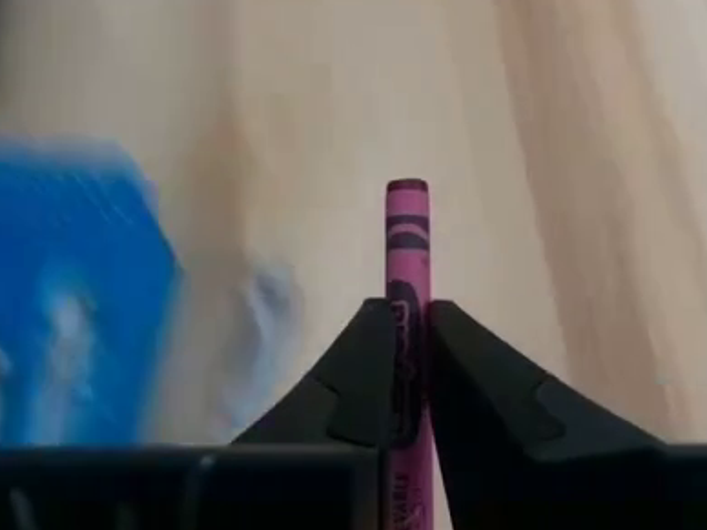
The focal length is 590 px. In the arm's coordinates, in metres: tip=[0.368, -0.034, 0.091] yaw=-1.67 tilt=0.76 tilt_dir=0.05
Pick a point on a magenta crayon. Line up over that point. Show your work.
Magenta crayon: pixel (405, 254)
Spot straight below the gripper: (429, 388)
Error right in the picture ≈ -0.001 m
Error up in the picture ≈ 0.010 m
Picture right, in the arm's axes = (cos(yaw), sin(yaw)) = (cos(-1.67), sin(-1.67)) = (-0.099, -0.995)
Picture up, in the arm's axes = (-sin(yaw), cos(yaw)) = (0.995, -0.099)
Move = error right × picture right + error up × picture up = -0.001 × (-0.099, -0.995) + 0.010 × (0.995, -0.099) = (0.010, 0.000) m
Goal = tip + move = (0.368, -0.034) + (0.010, 0.000) = (0.378, -0.034) m
Distance to move = √(0.010² + 0.000²) = 0.010 m
Lined up before the move (within 0.02 m)? 0.010 < 0.02, so yes
